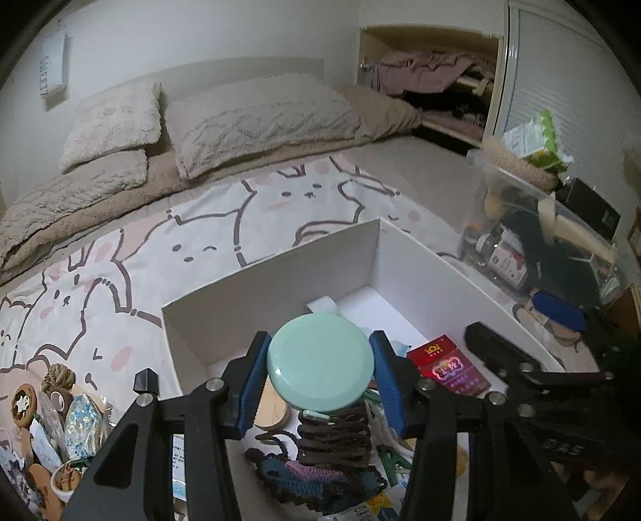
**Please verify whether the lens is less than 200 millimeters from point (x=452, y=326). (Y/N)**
N.

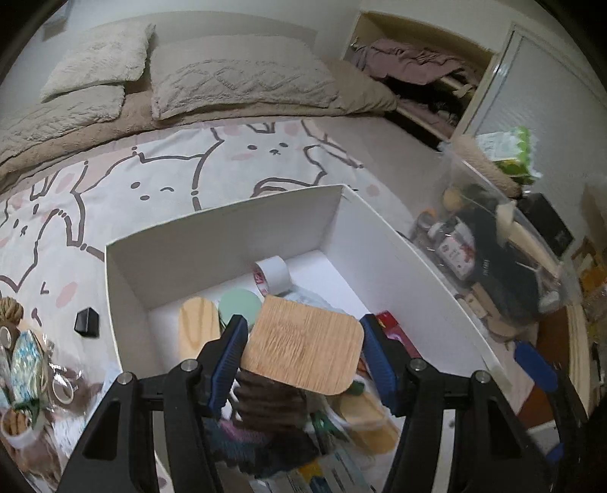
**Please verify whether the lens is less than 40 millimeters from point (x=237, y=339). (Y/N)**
N.

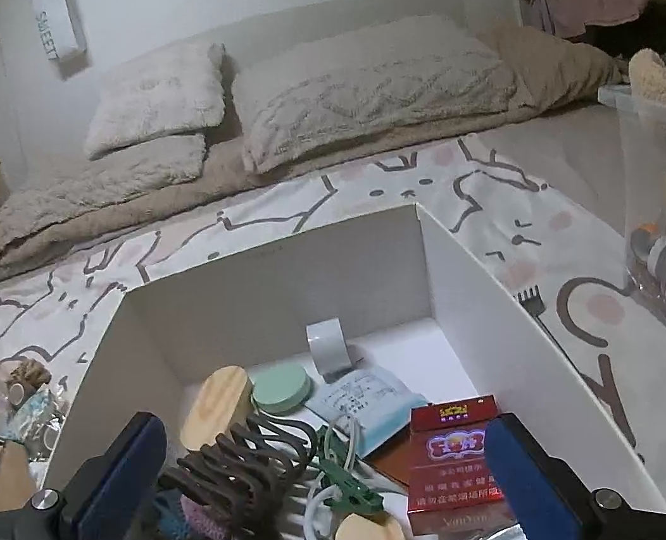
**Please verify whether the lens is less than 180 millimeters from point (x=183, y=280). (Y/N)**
N.

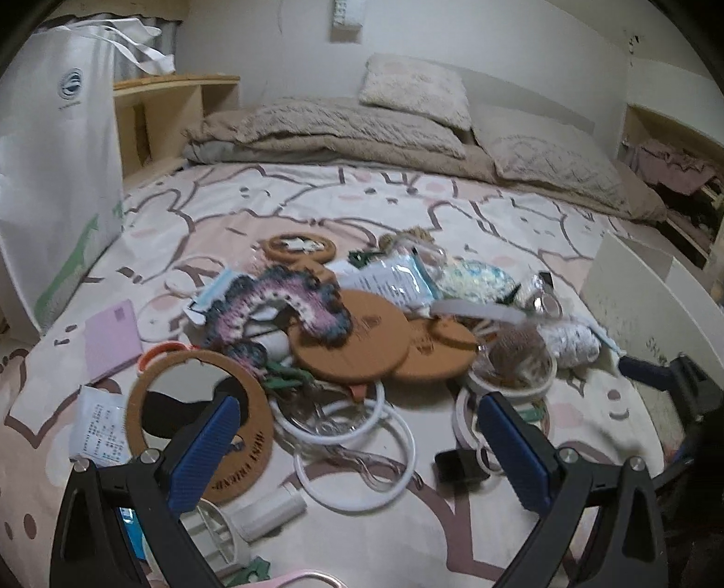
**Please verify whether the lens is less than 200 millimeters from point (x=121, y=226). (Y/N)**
N.

